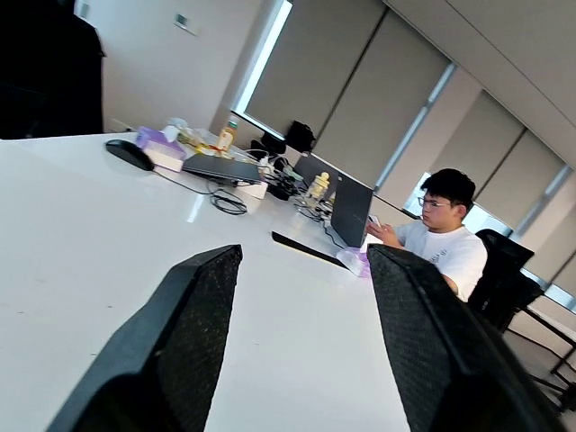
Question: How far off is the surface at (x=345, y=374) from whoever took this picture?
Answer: 0.346 meters

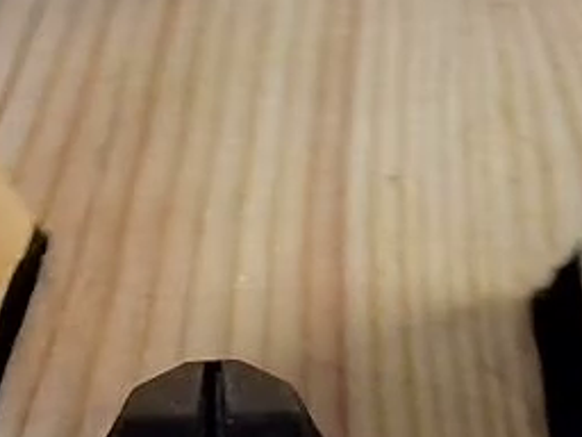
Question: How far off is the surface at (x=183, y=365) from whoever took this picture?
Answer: 0.096 meters

